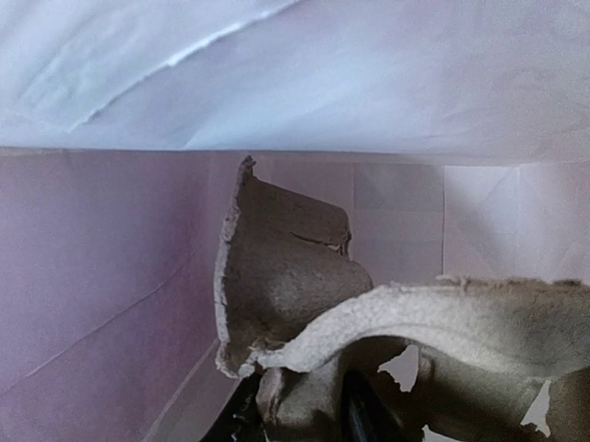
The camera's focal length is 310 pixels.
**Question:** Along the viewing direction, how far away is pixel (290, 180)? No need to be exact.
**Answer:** Around 0.27 m.

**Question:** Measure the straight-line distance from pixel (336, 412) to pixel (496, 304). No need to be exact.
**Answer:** Around 0.05 m.

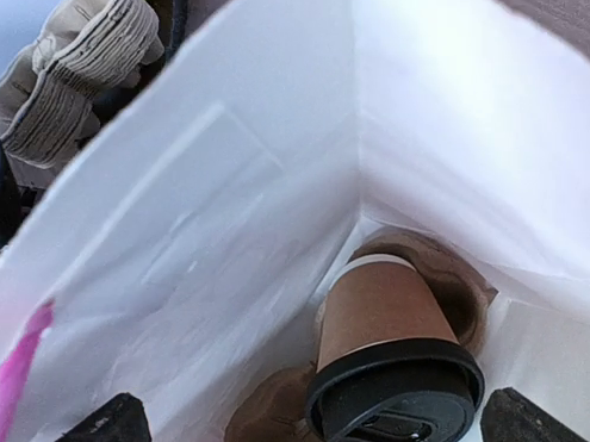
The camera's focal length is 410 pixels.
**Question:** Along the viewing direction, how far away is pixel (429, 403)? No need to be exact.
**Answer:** Around 0.14 m.

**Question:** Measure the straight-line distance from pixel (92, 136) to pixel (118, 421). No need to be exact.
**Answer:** Around 0.41 m.

